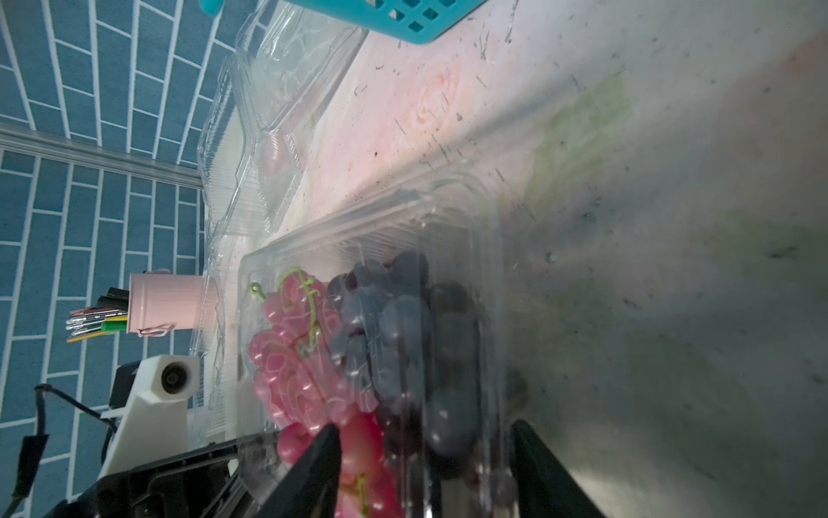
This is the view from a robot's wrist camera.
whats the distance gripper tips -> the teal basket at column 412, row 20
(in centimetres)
17.9
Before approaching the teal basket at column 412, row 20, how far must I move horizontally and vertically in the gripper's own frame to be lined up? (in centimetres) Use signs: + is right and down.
[-0.4, -12.7]
